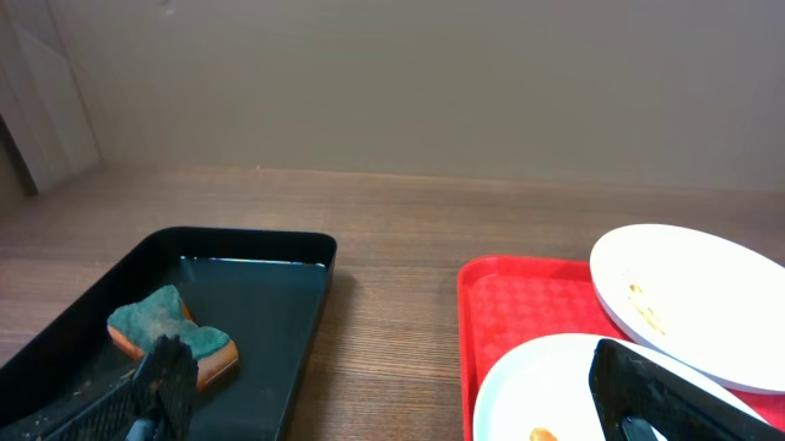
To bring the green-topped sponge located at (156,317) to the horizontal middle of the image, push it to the right.
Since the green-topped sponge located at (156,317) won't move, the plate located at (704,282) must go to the left in the image to meet it.
